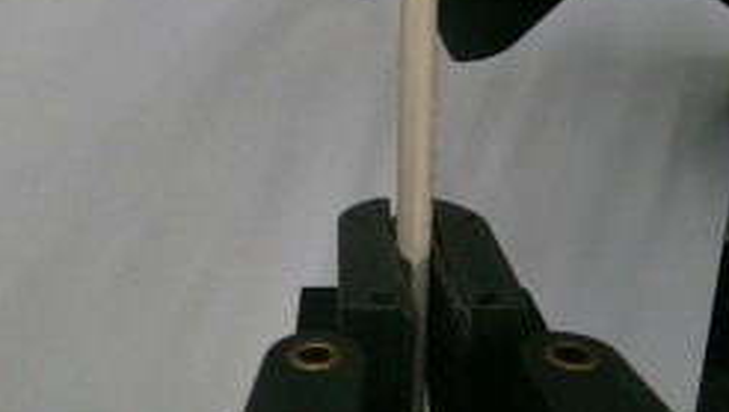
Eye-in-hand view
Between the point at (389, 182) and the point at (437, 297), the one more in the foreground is the point at (437, 297).
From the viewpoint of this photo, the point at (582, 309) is 24.6 cm away.
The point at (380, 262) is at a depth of 8.9 cm.
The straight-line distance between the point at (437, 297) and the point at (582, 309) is 17.6 cm.
